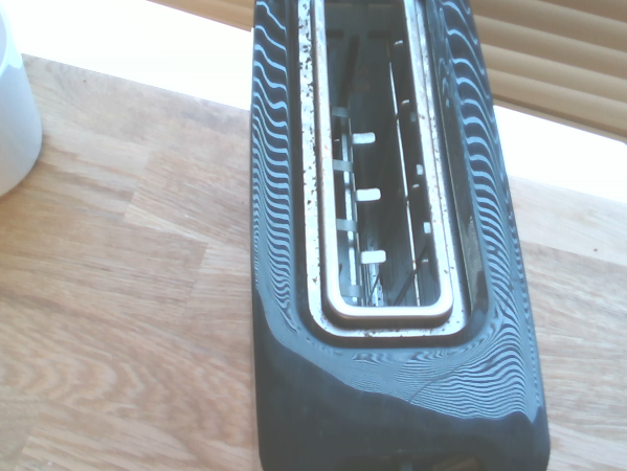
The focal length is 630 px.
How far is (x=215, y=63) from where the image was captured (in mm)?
406

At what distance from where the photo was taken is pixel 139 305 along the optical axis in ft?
1.108

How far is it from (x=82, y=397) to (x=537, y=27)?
0.333 metres

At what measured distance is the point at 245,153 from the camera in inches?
15.03

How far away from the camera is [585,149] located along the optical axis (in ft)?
1.334

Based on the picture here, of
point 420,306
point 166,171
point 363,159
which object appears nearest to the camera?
point 420,306

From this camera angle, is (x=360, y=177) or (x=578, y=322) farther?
(x=578, y=322)

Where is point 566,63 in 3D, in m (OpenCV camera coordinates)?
(0.160, -0.109, 0.404)

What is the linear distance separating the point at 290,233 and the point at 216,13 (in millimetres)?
275

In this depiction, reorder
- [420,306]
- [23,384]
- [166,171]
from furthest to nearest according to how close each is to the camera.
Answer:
[166,171] → [23,384] → [420,306]

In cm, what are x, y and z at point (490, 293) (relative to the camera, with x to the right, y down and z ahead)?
(5.3, 1.7, 19.1)

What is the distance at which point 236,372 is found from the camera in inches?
12.91

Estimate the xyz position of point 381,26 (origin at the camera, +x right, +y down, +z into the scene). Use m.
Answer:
(0.028, -0.085, 0.259)

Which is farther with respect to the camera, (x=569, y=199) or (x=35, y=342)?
(x=569, y=199)

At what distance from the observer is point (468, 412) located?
17.4 cm

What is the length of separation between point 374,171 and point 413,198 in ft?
0.170

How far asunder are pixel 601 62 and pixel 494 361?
0.288 meters

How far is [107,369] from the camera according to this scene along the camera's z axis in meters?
0.322

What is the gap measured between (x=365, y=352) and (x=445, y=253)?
0.042m

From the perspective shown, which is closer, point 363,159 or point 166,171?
point 363,159

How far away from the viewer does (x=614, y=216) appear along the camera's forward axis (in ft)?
1.270

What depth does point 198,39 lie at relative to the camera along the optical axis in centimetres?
41.3

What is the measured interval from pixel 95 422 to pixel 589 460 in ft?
0.812
